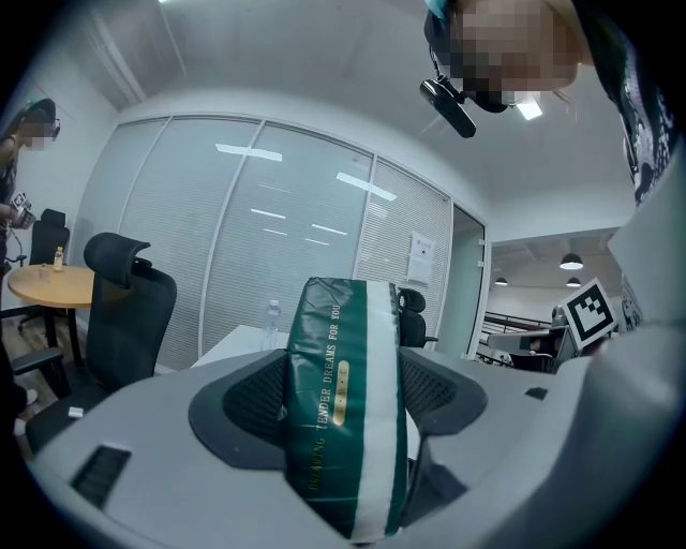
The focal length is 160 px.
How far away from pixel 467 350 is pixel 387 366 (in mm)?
2681

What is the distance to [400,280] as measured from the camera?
1.399 meters

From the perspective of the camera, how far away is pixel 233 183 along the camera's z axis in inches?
39.57

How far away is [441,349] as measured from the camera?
171.7 centimetres

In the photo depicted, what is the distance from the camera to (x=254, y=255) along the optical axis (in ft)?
3.504

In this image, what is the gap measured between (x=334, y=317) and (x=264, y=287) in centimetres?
112.3

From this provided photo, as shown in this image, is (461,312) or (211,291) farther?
(461,312)

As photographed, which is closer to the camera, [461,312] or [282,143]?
[282,143]

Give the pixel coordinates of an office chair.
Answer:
[129,321]

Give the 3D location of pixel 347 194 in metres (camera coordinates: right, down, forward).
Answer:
(0.071, -0.656, 1.264)

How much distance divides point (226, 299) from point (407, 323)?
128.4cm

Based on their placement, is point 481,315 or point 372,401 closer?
point 372,401

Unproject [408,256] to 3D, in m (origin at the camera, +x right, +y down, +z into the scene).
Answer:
(0.649, -0.153, 1.427)

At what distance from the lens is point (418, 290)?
145.9cm

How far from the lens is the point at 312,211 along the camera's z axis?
118.3cm

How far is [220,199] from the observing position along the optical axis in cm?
98.4

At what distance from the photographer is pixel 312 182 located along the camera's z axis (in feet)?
3.874

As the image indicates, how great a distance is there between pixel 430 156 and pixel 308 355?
238.7 centimetres
